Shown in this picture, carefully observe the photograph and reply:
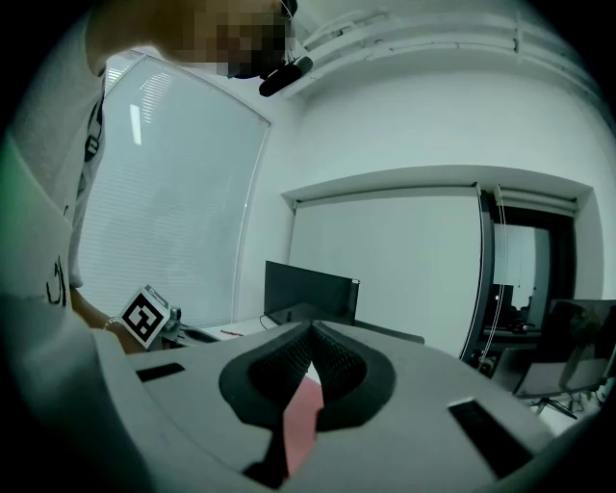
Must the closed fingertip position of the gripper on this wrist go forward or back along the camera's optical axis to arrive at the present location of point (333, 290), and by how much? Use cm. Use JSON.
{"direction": "forward", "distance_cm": 45.5}

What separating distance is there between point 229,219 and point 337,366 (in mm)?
1098

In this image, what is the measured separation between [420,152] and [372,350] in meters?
0.956

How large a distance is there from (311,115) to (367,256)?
1539 mm

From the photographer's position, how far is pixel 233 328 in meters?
0.864

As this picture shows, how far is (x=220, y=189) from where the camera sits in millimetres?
884

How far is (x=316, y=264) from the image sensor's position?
1077 millimetres

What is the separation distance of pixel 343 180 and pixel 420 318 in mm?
935

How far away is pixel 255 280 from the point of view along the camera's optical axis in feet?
3.651

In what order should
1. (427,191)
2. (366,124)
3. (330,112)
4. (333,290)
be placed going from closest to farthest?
(333,290) → (427,191) → (366,124) → (330,112)

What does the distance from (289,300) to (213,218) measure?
73.6 centimetres

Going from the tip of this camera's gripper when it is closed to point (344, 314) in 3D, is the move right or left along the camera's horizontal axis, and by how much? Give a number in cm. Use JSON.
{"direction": "right", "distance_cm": 13.7}

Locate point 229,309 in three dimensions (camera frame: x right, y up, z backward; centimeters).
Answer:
(-61.3, -48.0, -96.7)

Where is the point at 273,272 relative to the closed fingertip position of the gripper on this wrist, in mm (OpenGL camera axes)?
(-214, -103, -746)

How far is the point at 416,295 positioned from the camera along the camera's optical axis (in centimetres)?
65.9

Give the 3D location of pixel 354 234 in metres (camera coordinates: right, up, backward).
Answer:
(0.290, 0.077, -0.927)

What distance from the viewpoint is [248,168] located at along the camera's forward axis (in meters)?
1.024

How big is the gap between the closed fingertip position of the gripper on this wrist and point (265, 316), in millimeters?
1239

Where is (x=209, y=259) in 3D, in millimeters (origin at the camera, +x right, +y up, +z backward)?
(-680, -89, -860)

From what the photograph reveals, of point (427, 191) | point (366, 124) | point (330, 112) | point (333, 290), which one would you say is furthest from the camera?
point (330, 112)

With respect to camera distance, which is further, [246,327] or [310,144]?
[310,144]

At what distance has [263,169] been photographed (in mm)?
1101

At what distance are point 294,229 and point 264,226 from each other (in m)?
0.262

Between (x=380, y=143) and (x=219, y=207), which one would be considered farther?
(x=219, y=207)

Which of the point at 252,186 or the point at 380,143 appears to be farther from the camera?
the point at 252,186

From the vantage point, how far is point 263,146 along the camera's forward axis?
1.089 metres

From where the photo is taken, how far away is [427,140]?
0.569 meters
